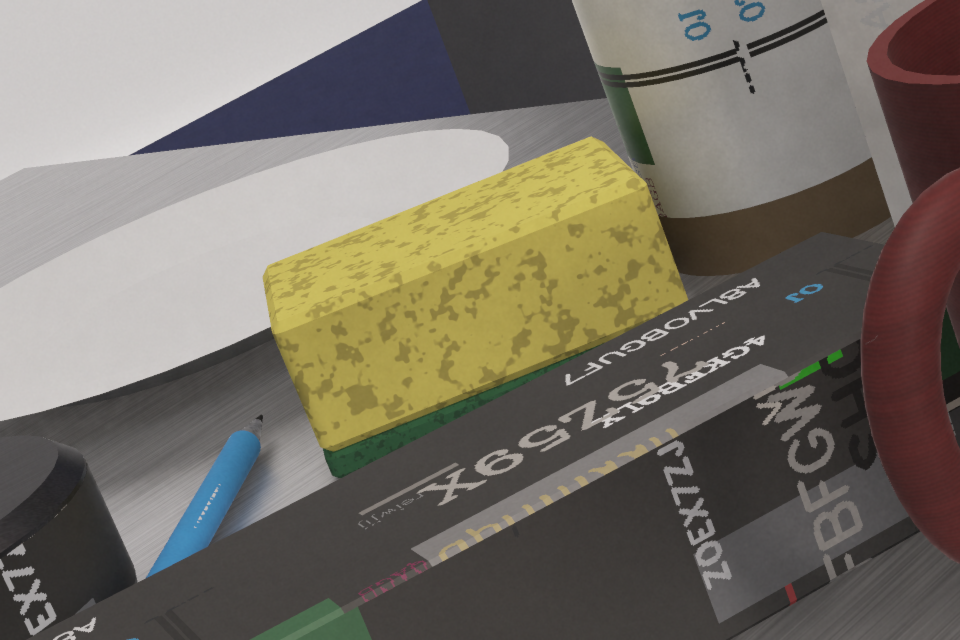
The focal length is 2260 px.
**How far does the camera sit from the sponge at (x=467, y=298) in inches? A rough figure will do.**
19 inches.

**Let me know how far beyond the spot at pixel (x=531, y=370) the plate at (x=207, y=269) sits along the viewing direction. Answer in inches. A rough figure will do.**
8 inches.

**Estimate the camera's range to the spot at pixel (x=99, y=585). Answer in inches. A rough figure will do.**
17 inches.

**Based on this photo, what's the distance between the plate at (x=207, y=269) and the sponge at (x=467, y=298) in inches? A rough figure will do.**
9 inches.

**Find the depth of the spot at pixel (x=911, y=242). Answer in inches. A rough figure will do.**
11 inches.

